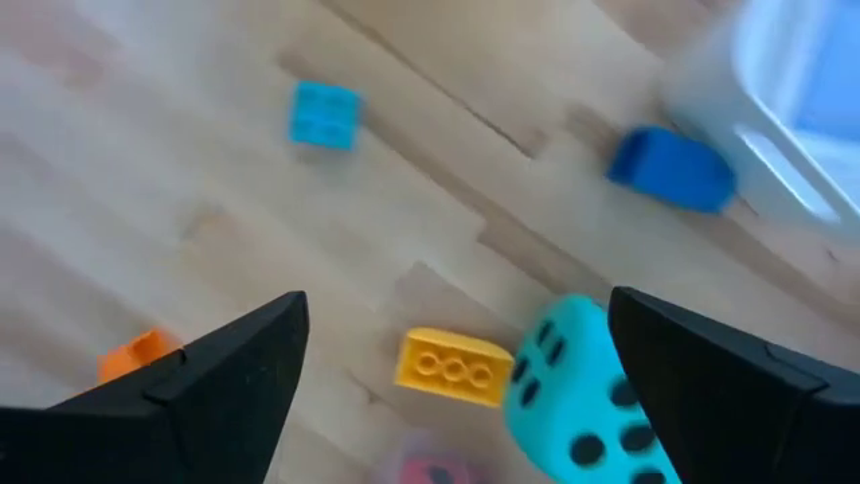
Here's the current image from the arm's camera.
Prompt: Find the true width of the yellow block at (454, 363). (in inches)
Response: Roughly 1.5 in.

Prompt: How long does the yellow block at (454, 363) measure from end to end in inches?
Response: I'd guess 2.6 in.

